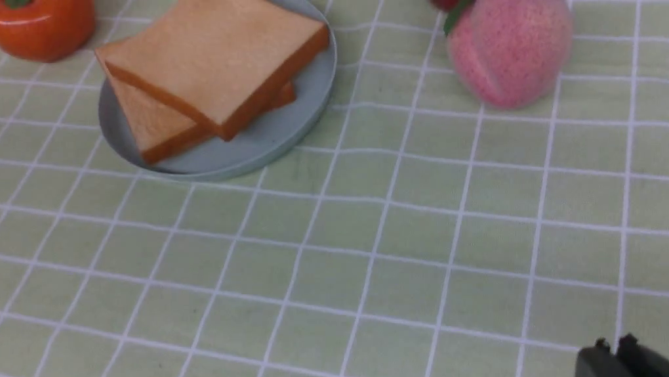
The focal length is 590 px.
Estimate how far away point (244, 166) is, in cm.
41.5
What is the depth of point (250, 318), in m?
0.369
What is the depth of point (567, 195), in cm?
37.0
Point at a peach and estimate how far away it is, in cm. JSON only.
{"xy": [511, 33], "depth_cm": 35.8}
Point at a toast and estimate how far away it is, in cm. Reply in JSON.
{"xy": [214, 58], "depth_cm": 43.2}
